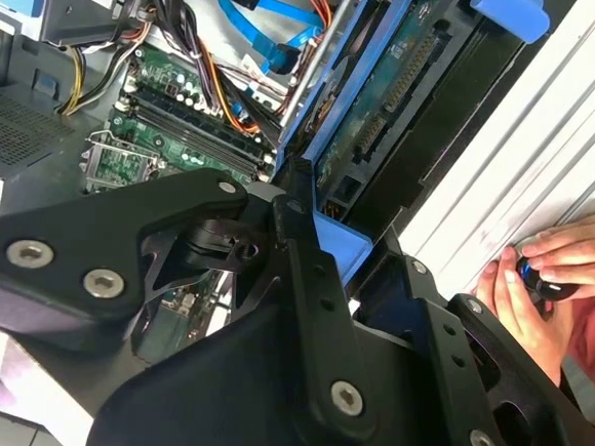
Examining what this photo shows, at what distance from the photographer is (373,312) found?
0.12m

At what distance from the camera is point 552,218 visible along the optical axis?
1.479 feet

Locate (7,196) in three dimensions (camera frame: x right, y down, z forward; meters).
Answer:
(-0.215, -0.020, 0.304)

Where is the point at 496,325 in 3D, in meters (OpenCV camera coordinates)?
(0.055, 0.029, 0.112)

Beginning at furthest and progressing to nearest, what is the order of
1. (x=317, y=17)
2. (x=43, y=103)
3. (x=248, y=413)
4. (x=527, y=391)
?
(x=43, y=103), (x=317, y=17), (x=527, y=391), (x=248, y=413)

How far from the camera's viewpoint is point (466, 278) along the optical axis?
49.7 cm

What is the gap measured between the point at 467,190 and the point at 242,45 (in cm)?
27.8

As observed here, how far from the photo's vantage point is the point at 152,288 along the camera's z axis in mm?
98

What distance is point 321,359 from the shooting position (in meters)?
0.07

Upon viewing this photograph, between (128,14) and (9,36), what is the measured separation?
0.16 meters

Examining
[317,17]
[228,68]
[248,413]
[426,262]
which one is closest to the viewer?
[248,413]

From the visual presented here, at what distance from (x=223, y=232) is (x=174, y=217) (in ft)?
0.06

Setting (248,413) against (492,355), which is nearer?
(248,413)

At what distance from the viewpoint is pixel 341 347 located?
0.07m

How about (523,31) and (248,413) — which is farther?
(523,31)

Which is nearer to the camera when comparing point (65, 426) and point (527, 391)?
point (65, 426)

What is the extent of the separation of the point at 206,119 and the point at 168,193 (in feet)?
1.05

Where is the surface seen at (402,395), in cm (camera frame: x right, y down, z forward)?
(2.0, 3.3, 7.7)

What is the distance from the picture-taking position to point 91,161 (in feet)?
1.34

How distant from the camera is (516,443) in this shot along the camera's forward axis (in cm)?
9.0

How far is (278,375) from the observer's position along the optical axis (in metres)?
0.07

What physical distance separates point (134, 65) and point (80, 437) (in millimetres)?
385

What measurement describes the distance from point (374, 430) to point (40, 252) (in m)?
0.06
